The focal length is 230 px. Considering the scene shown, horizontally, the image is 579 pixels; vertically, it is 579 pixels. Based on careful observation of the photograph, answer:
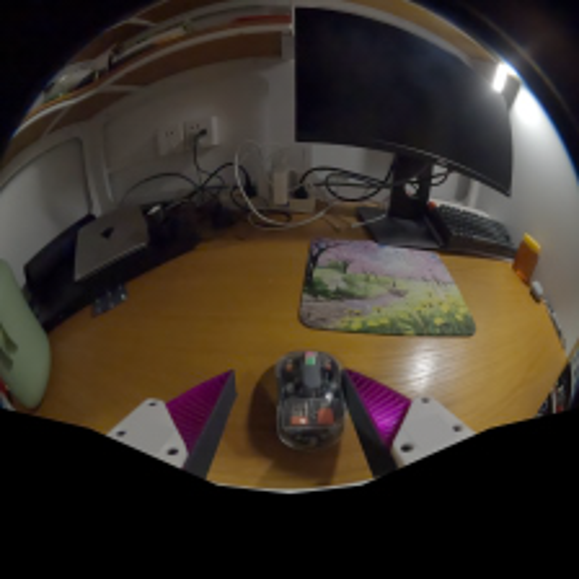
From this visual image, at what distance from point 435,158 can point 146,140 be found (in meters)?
0.744

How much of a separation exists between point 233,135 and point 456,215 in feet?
1.978

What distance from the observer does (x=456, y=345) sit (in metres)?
0.229

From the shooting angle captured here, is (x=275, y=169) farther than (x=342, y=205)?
No

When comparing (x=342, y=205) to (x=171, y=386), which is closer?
(x=171, y=386)

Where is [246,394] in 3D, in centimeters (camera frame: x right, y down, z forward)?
(-4.1, 10.0, 19.7)

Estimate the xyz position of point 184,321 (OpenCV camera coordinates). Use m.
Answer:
(-0.133, 0.042, 0.263)

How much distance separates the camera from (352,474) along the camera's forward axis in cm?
13.4

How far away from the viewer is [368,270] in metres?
0.341

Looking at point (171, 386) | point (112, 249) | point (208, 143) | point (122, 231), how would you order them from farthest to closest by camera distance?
point (208, 143) → point (122, 231) → point (112, 249) → point (171, 386)

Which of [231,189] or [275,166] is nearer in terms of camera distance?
[275,166]

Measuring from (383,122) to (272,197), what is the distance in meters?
0.283

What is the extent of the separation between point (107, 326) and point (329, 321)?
12.43 inches

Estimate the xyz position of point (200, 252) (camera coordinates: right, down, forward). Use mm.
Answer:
(-163, -67, 387)

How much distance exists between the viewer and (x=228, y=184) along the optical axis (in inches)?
22.21

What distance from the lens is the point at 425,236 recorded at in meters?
0.427

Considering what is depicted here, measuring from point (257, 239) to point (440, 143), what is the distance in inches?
16.03

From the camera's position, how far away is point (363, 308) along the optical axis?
0.916 ft

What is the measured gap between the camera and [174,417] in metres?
0.087

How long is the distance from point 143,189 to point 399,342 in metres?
0.776

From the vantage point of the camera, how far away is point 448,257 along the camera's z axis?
0.390 meters

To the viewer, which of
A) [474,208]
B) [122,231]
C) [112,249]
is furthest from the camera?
[474,208]

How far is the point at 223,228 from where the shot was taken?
455mm
